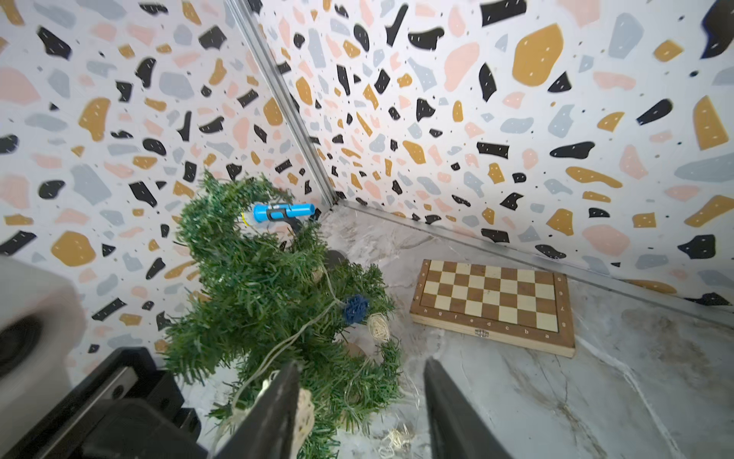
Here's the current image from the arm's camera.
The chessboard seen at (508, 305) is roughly 12.5 cm across.
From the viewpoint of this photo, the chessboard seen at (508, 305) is 42.3 cm away.
